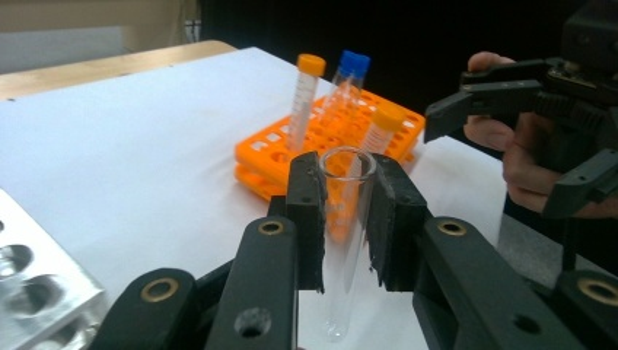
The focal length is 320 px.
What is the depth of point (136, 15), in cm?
152.7
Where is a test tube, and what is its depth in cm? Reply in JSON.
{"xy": [309, 63], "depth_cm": 24.8}
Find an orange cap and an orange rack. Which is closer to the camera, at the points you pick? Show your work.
Orange cap: pixel (386, 118), depth ≈ 20.6 cm
Orange rack: pixel (263, 155), depth ≈ 27.5 cm
Comparison: 20.6 < 27.5
Closer: orange cap
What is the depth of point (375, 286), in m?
0.256
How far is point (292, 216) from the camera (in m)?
0.080
